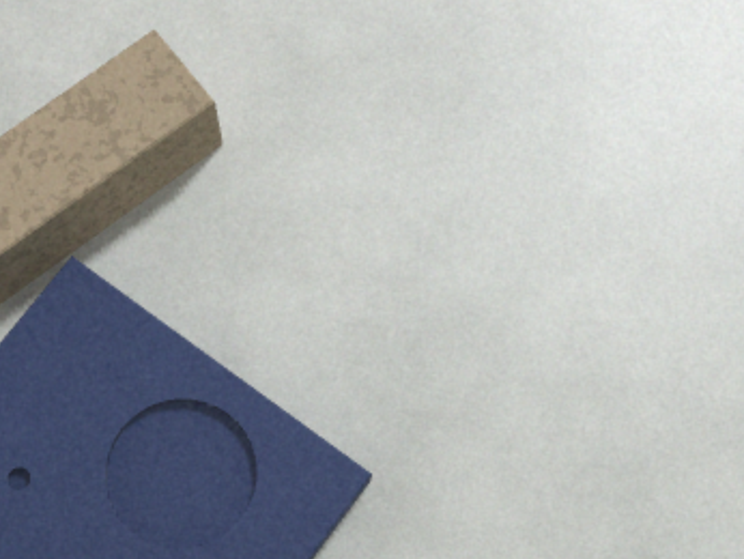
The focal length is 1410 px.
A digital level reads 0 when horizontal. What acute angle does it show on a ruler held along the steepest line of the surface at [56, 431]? Approx. 0 deg
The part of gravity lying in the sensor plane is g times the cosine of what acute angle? Approx. 72 deg
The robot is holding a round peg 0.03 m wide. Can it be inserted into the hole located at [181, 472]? Yes
